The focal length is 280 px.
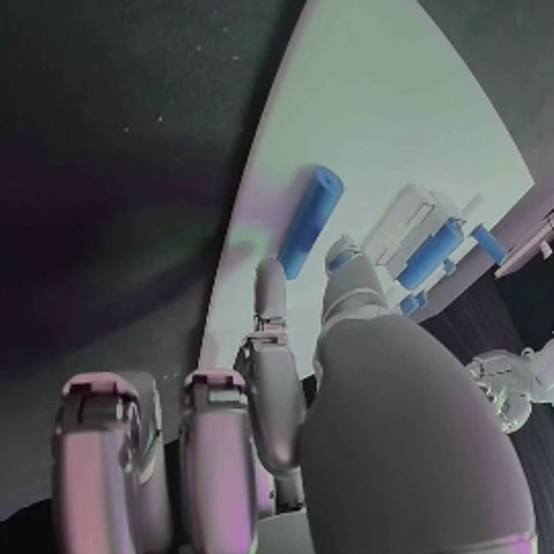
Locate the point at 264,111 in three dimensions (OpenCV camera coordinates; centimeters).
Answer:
(-0.5, -4.6, 9.2)

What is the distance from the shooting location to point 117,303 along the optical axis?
121mm

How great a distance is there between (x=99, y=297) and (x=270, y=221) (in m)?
0.08

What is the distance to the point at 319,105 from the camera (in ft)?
0.32

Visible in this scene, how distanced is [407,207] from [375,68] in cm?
8.8

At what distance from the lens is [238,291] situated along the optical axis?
0.16 m

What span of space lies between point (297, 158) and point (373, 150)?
0.04m

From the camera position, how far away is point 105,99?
66 mm

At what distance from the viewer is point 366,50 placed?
86mm

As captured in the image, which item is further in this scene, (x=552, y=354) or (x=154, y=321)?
(x=552, y=354)

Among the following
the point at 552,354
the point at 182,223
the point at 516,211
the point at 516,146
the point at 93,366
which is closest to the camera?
the point at 182,223

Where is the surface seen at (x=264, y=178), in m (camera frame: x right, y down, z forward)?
(-0.005, -0.032, 0.111)

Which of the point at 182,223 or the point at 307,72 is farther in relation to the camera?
the point at 182,223

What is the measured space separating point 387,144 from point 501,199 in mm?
238

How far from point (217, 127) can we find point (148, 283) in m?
0.07

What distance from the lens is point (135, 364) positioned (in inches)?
6.38

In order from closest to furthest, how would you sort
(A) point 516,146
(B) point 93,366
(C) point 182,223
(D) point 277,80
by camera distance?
(D) point 277,80 → (C) point 182,223 → (B) point 93,366 → (A) point 516,146

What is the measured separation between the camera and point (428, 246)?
0.19 m

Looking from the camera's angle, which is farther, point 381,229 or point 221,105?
point 381,229

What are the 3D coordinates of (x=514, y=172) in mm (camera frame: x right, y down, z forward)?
(233, -100, 212)

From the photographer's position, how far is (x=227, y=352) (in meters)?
0.21

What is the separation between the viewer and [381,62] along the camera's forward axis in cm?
9.1
